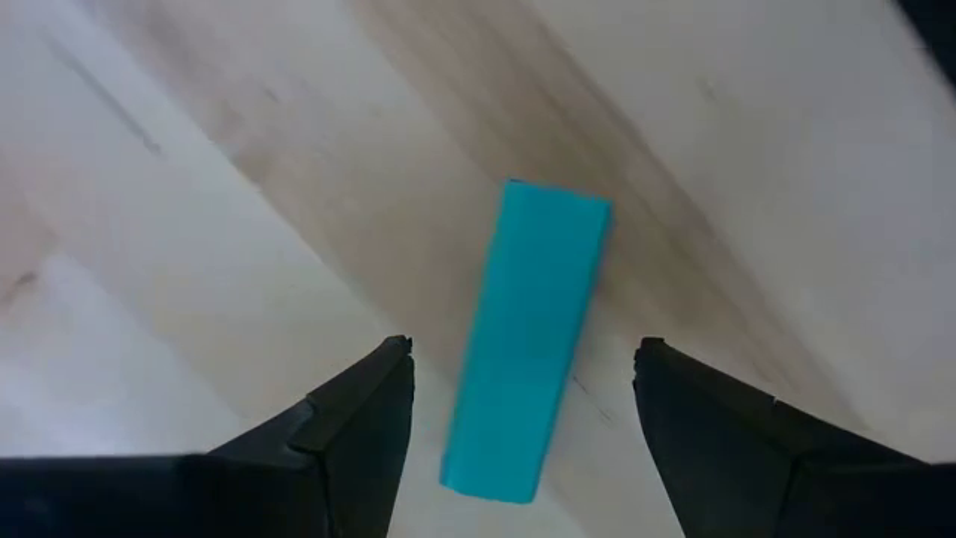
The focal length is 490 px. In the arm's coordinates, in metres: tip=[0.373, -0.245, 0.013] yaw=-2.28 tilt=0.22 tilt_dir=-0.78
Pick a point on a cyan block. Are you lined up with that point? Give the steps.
Cyan block: at (532, 336)
Going straight down, the gripper lands at: (526, 356)
Error right in the picture ≈ 0.002 m
Error up in the picture ≈ 0.004 m
Picture right, in the arm's axes = (cos(yaw), sin(yaw)) = (cos(-2.28), sin(-2.28)) = (-0.651, -0.759)
Picture up, in the arm's axes = (-sin(yaw), cos(yaw)) = (0.759, -0.651)
Move = error right · picture right + error up · picture up = 0.002 · (-0.651, -0.759) + 0.004 · (0.759, -0.651) = (0.002, -0.004) m
Goal = tip + move = (0.373, -0.245) + (0.002, -0.004) = (0.375, -0.249) m
Distance to move = √(0.002² + (-0.004)²) = 0.004 m
Lined up (within 0.02 m)? 0.004 < 0.02, so yes
